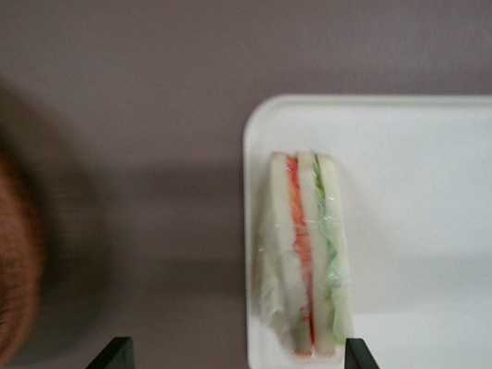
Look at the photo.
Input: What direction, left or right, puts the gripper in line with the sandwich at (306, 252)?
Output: Right.
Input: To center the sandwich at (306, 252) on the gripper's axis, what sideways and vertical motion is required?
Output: Right by 38 millimeters and up by 22 millimeters.
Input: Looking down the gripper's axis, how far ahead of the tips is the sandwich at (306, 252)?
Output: 85 millimeters.
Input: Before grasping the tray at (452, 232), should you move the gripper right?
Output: Yes.
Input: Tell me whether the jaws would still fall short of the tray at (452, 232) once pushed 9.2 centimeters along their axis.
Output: Yes.
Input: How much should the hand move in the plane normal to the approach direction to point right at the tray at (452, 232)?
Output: Right by 164 millimeters and up by 26 millimeters.
